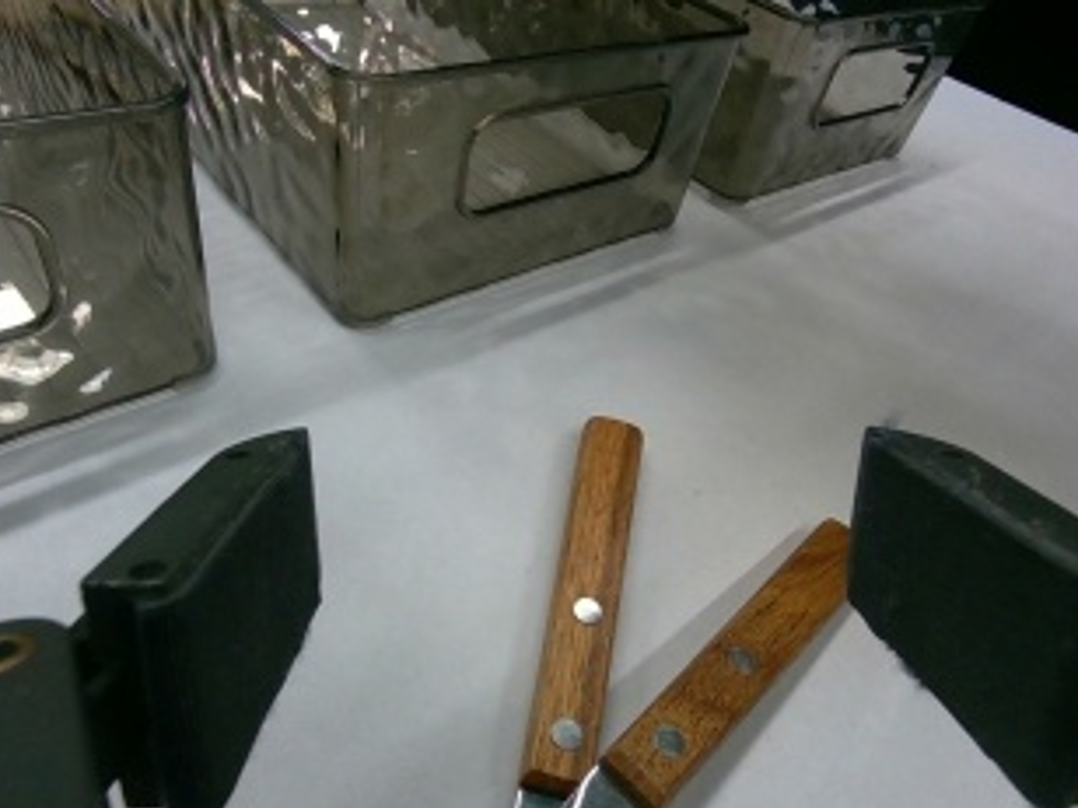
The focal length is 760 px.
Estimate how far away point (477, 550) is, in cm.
18.1
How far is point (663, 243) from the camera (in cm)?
29.5
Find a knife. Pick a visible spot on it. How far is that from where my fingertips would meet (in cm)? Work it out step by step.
Where the fingertips would meet: pixel (589, 470), depth ≈ 11.4 cm
Knife: pixel (677, 732), depth ≈ 13.7 cm
Ahead = object depth - fingertip depth = 13.7 - 11.4 = 2.3 cm
Right of the fingertips ≈ 1.8 cm
Down from the fingertips ≈ 4.9 cm
Straight-line distance = √(ahead² + right² + down²) = √(2.3² + 1.8² + 4.9²) = 5.7 cm
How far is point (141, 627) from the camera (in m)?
0.061
